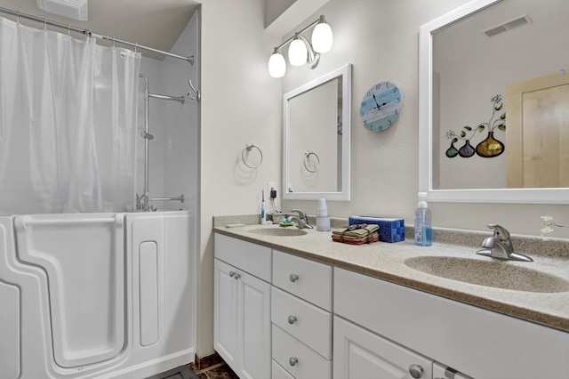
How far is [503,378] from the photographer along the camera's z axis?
591 millimetres

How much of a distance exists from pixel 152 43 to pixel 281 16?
3.59 feet

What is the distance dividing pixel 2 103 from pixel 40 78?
0.70 ft

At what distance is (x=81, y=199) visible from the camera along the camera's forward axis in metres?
1.63

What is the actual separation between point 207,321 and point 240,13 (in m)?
2.09

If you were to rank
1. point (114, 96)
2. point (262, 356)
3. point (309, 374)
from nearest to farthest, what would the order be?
point (309, 374), point (262, 356), point (114, 96)

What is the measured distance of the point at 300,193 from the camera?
2068 millimetres

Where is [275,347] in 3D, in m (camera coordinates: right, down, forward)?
(-0.04, 0.70, 1.28)

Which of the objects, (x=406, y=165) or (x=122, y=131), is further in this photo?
(x=122, y=131)

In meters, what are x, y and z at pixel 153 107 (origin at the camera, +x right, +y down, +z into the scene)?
(-1.20, -0.75, 2.65)

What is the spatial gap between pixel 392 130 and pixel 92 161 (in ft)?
5.46

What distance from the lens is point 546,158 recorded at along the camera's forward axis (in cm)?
102

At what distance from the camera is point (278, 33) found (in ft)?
7.22

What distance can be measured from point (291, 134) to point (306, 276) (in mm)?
1283

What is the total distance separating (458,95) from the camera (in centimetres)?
125

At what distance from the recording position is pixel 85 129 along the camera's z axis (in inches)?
64.6

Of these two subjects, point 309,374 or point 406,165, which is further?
point 406,165

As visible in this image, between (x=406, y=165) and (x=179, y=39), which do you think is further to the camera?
(x=179, y=39)

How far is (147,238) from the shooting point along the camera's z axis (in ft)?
5.66

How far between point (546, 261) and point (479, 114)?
1.95 ft

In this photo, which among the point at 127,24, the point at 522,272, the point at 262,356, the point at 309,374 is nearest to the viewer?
the point at 522,272

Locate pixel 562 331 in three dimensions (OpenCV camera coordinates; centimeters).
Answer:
(50, 26, 52)

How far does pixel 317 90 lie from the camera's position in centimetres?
194
